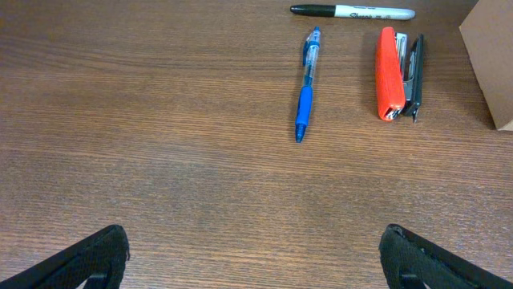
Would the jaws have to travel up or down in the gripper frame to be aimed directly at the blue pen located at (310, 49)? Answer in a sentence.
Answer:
In the gripper frame, the vertical direction toward the blue pen located at (310, 49) is up.
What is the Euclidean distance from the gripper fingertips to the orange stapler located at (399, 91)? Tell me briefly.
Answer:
About 19.3 cm from the orange stapler located at (399, 91).
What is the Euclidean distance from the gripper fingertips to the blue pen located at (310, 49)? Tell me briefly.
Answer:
About 22.4 cm from the blue pen located at (310, 49).
